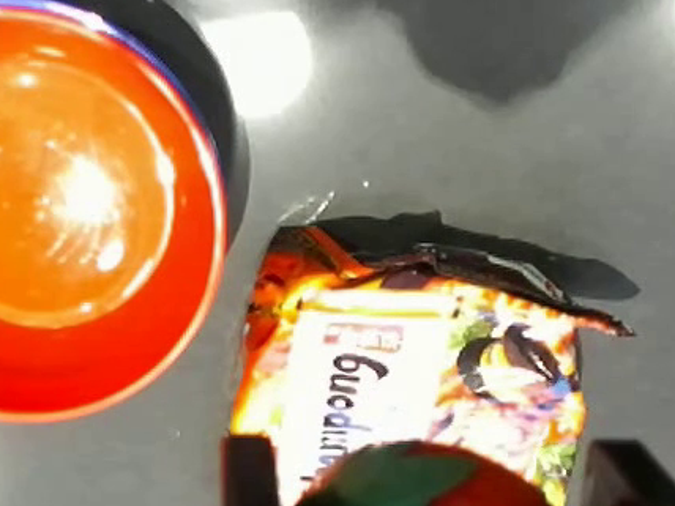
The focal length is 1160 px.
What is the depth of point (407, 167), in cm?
42.2
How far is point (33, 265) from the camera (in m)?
0.435
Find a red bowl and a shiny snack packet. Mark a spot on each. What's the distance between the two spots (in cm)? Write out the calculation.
Red bowl: pixel (10, 172), depth ≈ 42.1 cm
Shiny snack packet: pixel (415, 322), depth ≈ 40.0 cm
Difference in the image plane ≈ 15.5 cm
Depth difference = 42.1 - 40.0 = 2.1 cm
Distance = sqrt(difference in the image plane^2 + depth difference^2) = sqrt(15.5^2 + 2.1^2) = 15.6 cm
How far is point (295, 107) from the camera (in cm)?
41.4
